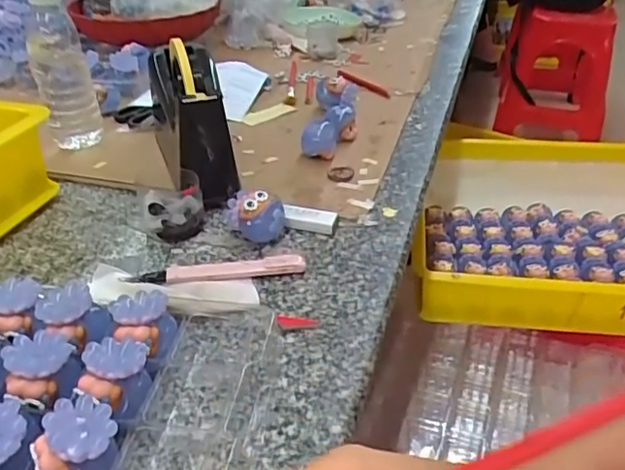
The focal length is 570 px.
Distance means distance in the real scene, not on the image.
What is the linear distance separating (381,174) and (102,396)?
15.11 inches

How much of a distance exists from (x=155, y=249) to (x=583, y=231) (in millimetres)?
659

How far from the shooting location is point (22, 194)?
0.544m

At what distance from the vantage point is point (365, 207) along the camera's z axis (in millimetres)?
559

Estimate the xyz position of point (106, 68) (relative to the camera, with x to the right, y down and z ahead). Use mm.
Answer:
(-292, -236, 808)

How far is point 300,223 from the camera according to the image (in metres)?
0.534

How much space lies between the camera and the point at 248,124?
0.720 m

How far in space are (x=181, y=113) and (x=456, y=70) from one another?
0.531 m

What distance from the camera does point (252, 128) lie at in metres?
0.708

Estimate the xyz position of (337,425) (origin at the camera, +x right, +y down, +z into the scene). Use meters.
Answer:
(0.016, 0.119, 0.356)

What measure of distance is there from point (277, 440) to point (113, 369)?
106 millimetres

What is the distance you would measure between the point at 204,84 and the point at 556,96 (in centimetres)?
211.8

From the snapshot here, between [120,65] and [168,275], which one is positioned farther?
[120,65]

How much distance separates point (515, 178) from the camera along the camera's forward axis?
1004 mm

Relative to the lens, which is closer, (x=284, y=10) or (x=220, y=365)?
(x=220, y=365)

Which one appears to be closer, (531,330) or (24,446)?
(24,446)

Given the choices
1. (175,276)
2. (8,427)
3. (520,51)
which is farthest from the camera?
(520,51)

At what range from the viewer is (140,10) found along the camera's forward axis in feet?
2.904

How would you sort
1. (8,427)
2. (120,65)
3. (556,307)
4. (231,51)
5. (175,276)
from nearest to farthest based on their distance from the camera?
(8,427), (175,276), (556,307), (120,65), (231,51)

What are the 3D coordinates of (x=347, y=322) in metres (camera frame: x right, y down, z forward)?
(0.026, 0.066, 0.432)

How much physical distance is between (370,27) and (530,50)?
1.273m

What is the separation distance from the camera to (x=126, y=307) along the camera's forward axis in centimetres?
38.5

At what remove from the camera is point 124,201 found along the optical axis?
58.2cm
